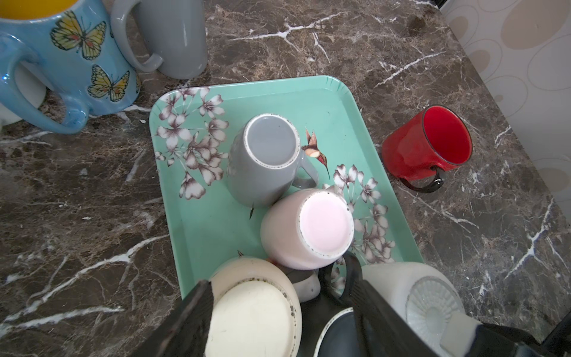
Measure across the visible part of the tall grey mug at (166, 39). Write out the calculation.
True size ≈ 10.0 cm
Endpoints: (114, 39), (205, 39)
Size in pixels = 205 − 114 = 91 px
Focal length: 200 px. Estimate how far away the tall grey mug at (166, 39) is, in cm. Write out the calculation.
Depth = focal length × true size / size in pixels = 200 × 10.0 / 91 = 22.0 cm
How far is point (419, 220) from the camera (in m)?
0.328
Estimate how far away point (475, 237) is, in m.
0.350
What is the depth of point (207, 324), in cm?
8.9
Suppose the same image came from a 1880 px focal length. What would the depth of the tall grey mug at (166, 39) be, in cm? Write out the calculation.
Depth = focal length × true size / size in pixels = 1880 × 10.0 / 91 = 206.6 cm
